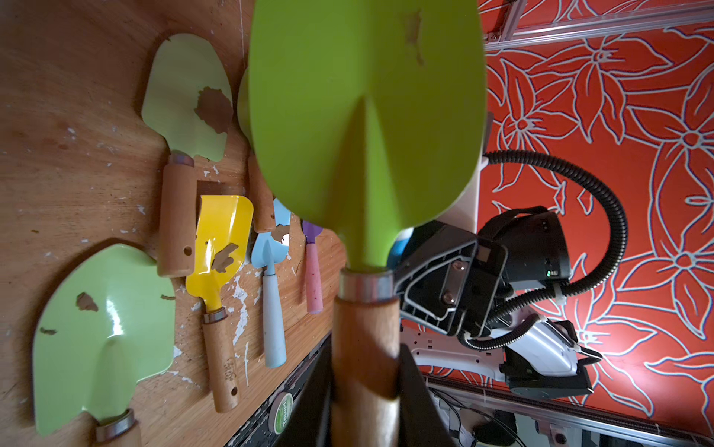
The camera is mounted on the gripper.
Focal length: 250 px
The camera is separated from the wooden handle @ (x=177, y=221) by 184 mm.
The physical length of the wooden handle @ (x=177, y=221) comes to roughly 80 mm.
